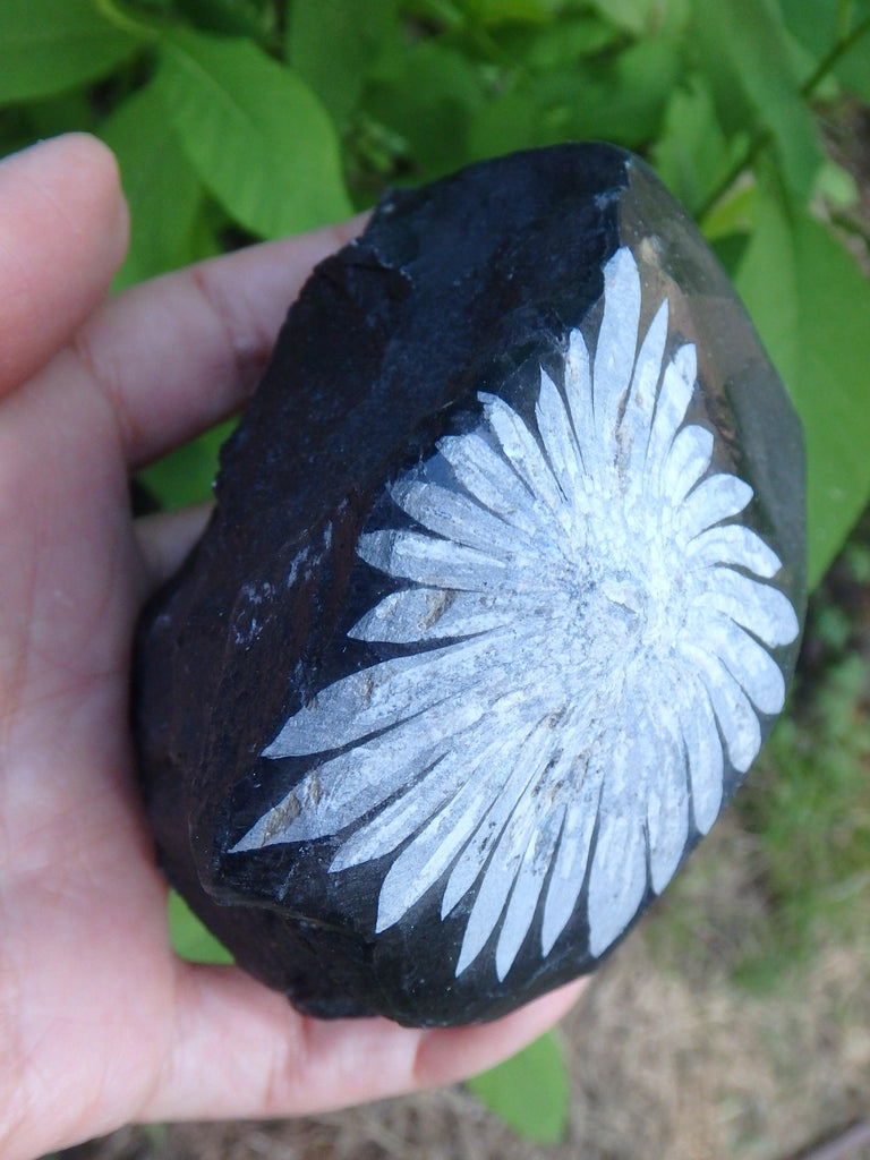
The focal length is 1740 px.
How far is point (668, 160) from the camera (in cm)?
32.2
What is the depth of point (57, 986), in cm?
27.1
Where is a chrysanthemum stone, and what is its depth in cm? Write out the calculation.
Pixel: (477, 597)
Opposite edges: (338, 1008), (630, 159)
Span in pixels = √((630 - 338)² + (1008 - 159)²) = 898 px
Real span ≈ 12.6 cm
Depth = focal length · real span / span in pixels = 1740 · 12.6 / 898 = 24.4 cm
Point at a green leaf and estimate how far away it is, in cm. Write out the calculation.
Pixel: (252, 134)
Opposite edges: (173, 32), (324, 224)
Span in pixels = √((324 - 173)² + (224 - 32)²) = 244 px
Real span ≈ 4.1 cm
Depth = focal length · real span / span in pixels = 1740 · 4.1 / 244 = 29.2 cm
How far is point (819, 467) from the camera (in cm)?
29.0
